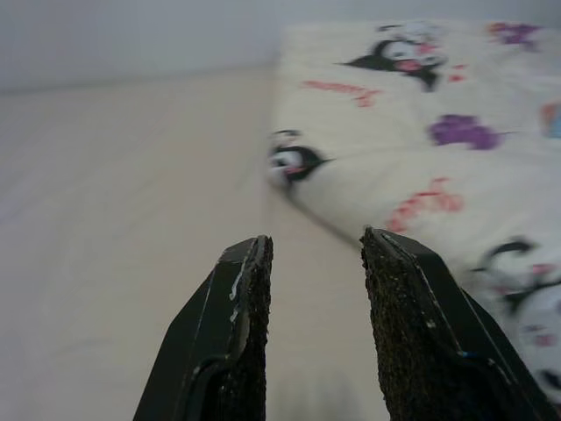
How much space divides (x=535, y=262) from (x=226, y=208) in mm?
372

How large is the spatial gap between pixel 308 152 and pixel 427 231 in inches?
9.04

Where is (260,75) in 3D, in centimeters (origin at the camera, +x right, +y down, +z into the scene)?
(-5.3, -32.0, 83.9)

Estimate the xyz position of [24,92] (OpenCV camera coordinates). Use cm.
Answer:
(-65.3, -30.1, 89.4)

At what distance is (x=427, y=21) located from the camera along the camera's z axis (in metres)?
0.804

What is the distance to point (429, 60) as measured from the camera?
2.315 feet

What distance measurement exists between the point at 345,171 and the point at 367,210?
0.057 meters

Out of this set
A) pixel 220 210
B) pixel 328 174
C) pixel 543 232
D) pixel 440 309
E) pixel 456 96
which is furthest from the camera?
pixel 456 96

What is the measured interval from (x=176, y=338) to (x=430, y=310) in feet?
0.153

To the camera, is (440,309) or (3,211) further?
(3,211)

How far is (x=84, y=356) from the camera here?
38.5cm

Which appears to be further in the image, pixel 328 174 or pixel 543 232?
pixel 328 174

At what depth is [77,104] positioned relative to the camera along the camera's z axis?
828 mm

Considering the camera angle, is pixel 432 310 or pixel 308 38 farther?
pixel 308 38

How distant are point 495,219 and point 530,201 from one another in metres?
0.044

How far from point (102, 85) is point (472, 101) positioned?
0.829 meters

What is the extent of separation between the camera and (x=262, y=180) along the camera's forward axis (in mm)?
553

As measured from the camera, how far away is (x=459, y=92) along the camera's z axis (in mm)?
616

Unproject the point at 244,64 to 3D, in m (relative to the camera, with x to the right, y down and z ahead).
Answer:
(-0.094, -0.363, 0.877)

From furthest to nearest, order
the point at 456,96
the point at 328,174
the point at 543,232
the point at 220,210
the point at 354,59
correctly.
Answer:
the point at 354,59 > the point at 456,96 > the point at 220,210 > the point at 328,174 > the point at 543,232

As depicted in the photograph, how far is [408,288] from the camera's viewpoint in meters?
0.072

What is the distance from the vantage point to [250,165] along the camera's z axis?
1.911ft

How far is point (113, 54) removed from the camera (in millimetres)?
853
